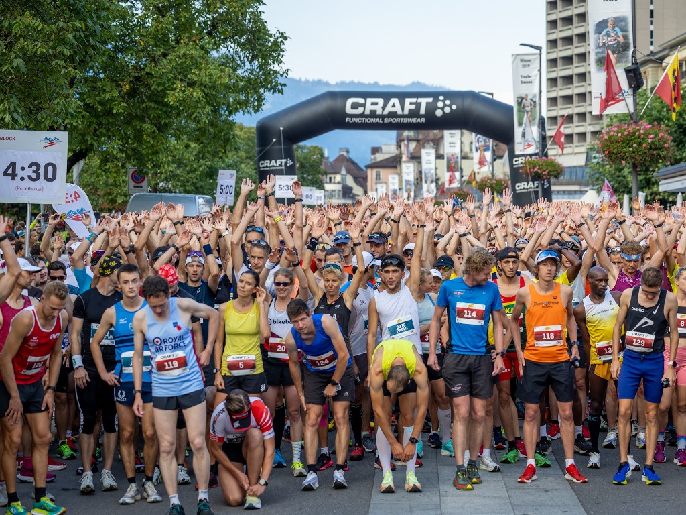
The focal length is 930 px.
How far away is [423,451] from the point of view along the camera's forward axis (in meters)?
9.41

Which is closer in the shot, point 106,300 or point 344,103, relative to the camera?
point 106,300

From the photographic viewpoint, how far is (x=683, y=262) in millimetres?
10500

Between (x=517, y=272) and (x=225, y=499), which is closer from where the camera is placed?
(x=225, y=499)

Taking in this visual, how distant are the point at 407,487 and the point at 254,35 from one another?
19.5 m

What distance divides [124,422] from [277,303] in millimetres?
1782

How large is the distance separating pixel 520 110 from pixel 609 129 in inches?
283

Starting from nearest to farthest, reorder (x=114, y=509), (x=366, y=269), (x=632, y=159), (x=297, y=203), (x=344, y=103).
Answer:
(x=114, y=509)
(x=366, y=269)
(x=297, y=203)
(x=632, y=159)
(x=344, y=103)

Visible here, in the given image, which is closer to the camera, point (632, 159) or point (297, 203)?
point (297, 203)

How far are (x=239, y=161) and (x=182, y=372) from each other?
69936 mm

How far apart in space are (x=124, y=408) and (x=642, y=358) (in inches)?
182

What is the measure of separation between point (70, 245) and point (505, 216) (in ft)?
20.5

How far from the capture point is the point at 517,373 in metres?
9.20

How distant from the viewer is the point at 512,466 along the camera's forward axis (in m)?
8.78

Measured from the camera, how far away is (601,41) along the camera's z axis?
18.9 m

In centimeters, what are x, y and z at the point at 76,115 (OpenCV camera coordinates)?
(-495, -264, 1722)

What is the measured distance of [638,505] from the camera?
7418 millimetres

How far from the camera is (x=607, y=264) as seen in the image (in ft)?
32.3

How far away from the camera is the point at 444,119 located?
28.8 meters

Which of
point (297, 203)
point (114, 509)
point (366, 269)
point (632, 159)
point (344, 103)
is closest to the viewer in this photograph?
point (114, 509)

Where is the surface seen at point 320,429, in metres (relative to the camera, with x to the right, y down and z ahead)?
(-0.21, 1.61, 8.72)

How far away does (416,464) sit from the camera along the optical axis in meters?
8.71

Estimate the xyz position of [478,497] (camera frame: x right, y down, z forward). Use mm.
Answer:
(1120, 1983, 7664)
